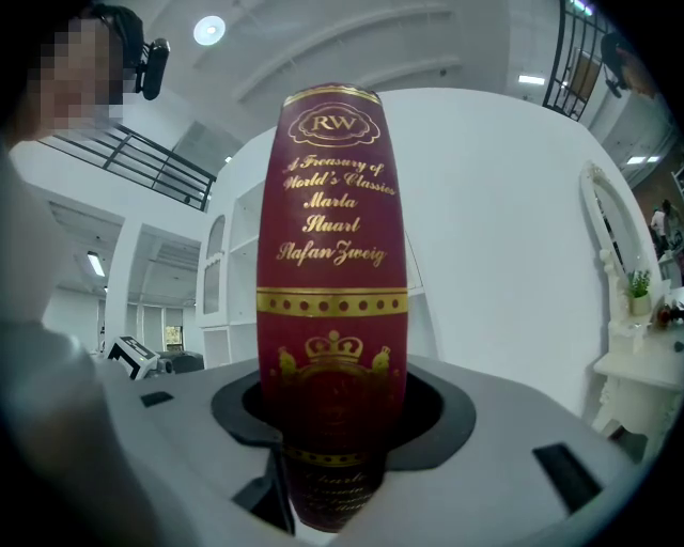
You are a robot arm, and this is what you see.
The camera depth at the spot at pixel <308, 365> is 6.1 centimetres.
Seen from the camera, the spot at pixel <390, 203> lies at a depth of 7.2 centimetres.
The range from the camera to the spot at pixel <198, 190> is 192.2 centimetres.
In this photo, of the spot at pixel <244, 284> and the spot at pixel <324, 183>, the more distant one is the spot at pixel <244, 284>.
From the viewpoint of this photo, the spot at pixel <247, 366> is 7.4 centimetres away.
